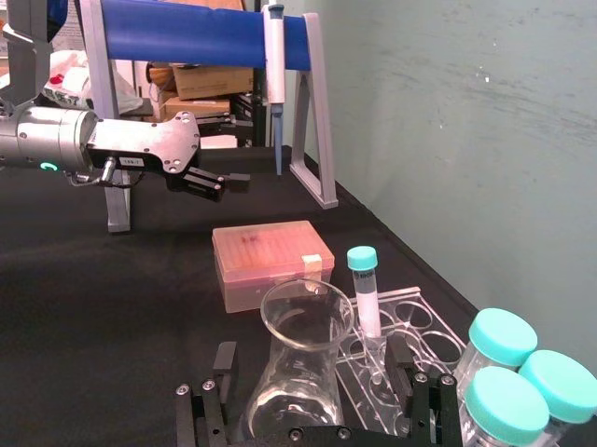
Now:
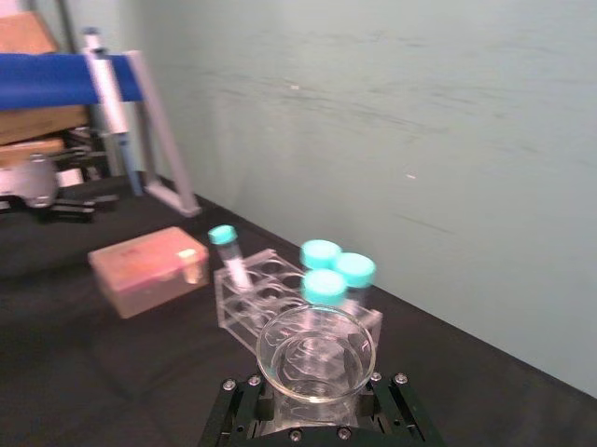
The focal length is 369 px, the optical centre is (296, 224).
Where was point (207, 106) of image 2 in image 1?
[373, 89]
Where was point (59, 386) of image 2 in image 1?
[143, 372]
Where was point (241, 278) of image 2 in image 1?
[369, 320]
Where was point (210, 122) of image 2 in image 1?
[372, 107]
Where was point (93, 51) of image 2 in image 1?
[269, 9]
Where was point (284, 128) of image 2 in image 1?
[458, 128]
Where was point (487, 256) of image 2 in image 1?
out of view
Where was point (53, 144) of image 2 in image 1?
[224, 106]
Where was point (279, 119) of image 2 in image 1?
[455, 116]
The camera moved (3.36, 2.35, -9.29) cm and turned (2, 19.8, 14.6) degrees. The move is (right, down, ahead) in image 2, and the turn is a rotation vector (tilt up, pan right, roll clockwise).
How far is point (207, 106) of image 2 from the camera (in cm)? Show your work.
In image 1: (373, 89)
Lens distortion: small
Without the rotation = (373, 89) rotated by (-2, -19.8, -14.6) degrees = (211, 104)
Parallax in x = 211 − 207 = 4 px, too small to triangulate
Depth by eye ≈ 109.6 cm
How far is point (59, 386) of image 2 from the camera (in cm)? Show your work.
In image 1: (143, 372)
Lens distortion: small
Without the rotation = (143, 372) rotated by (-2, -19.8, -14.6) degrees = (18, 483)
Parallax in y = 483 − 386 = 97 px
Pixels from centre = 483 − 224 = 259 px
Depth = (focal length × move down − pixels from centre × move ahead) / parallax = (369 × 2.35 − 259 × (-9.29)) / 97 = (867.15 − (-2406.11)) / 97 = 3273.26 / 97 = 33.7 cm
